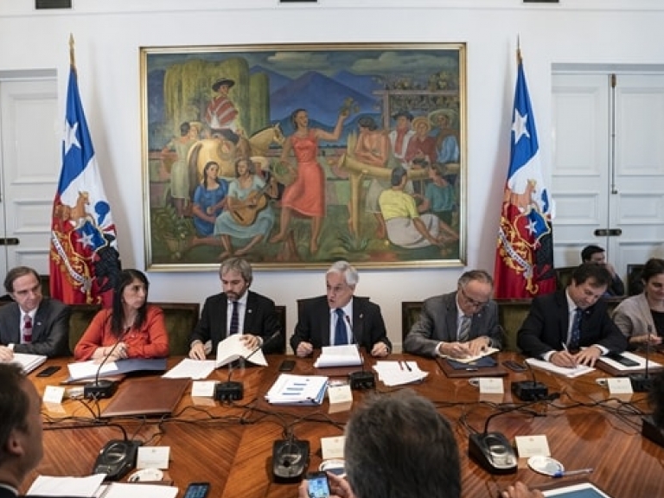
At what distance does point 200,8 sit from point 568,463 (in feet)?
13.6

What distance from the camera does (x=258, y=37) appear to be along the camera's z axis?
14.1 feet

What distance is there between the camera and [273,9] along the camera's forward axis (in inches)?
168

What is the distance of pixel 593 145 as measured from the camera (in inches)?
193

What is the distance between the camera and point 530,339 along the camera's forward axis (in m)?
2.72

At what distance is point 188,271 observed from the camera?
4.34m

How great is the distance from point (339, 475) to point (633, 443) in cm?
92

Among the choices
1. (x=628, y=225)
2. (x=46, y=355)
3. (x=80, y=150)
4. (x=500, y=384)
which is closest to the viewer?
(x=500, y=384)

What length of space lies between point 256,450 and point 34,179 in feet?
13.4

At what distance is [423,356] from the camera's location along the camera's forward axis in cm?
266

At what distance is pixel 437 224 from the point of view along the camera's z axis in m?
4.46

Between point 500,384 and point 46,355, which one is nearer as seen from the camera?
point 500,384

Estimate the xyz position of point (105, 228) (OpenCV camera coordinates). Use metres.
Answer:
(-1.83, -0.16, 4.14)

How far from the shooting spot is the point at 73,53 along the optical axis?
4154 millimetres

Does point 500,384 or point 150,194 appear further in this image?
point 150,194

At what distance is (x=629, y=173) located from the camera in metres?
4.96

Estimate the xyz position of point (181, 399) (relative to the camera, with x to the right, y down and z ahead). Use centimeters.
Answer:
(-58, 58, 199)

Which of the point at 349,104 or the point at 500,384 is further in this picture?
the point at 349,104

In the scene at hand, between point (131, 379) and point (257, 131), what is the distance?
2576 millimetres

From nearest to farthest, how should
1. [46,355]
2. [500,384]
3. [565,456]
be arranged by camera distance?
[565,456] < [500,384] < [46,355]

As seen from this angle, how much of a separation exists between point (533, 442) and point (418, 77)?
3.43 metres

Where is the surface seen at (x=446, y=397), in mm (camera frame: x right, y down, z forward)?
(436, 568, 2044)

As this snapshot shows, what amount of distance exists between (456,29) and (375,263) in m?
2.04
